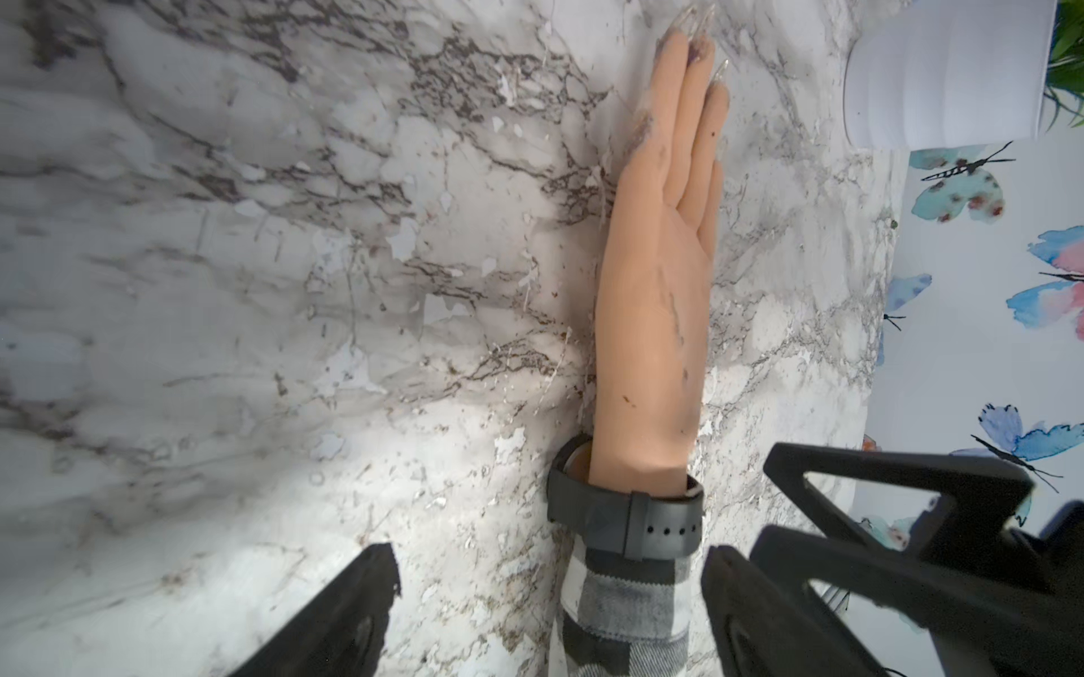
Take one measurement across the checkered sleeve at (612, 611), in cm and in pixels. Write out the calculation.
Physical size ≈ 5.1 cm
Edge pixels: (561, 606), (689, 620)
Size in the image = √((689 - 561)² + (620 - 606)²) = 129 px
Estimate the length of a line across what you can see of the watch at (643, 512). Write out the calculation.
Physical size ≈ 6.4 cm
Edge pixels: (548, 475), (701, 536)
Size in the image = √((701 - 548)² + (536 - 475)²) = 165 px
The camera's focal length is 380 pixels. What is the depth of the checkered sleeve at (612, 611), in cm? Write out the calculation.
Depth = focal length × physical size / size in the image = 380 × 5.1 / 129 = 15.0 cm
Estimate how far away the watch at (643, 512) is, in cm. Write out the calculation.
Depth = focal length × physical size / size in the image = 380 × 6.4 / 165 = 14.7 cm
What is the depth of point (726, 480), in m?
0.293
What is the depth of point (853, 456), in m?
0.144
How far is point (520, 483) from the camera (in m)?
0.165
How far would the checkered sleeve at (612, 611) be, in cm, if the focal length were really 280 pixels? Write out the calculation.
Depth = focal length × physical size / size in the image = 280 × 5.1 / 129 = 11.1 cm
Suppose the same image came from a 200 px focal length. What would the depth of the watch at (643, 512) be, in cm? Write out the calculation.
Depth = focal length × physical size / size in the image = 200 × 6.4 / 165 = 7.8 cm
